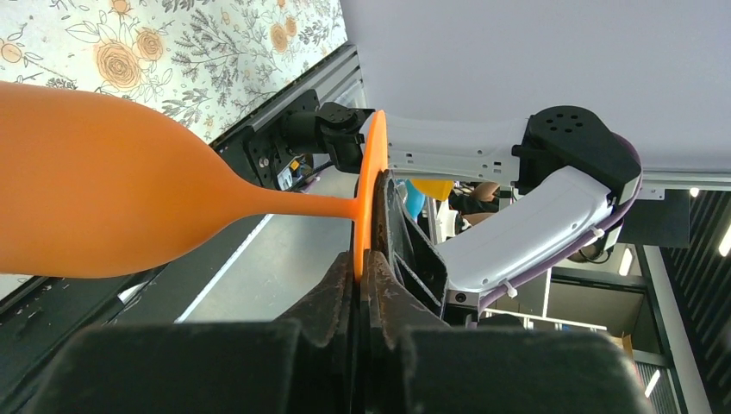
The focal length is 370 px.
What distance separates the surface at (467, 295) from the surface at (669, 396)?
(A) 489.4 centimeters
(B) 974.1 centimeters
(A) 489.4 centimeters
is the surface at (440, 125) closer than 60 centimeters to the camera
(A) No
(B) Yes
(B) Yes
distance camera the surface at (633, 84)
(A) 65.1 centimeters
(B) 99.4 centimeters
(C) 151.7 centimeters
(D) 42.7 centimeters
(A) 65.1 centimeters
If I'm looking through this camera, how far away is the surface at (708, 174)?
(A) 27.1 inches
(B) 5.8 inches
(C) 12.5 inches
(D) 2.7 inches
(A) 27.1 inches
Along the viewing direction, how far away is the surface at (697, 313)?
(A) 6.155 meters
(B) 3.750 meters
(B) 3.750 meters
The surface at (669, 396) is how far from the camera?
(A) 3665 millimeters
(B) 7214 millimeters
(A) 3665 millimeters
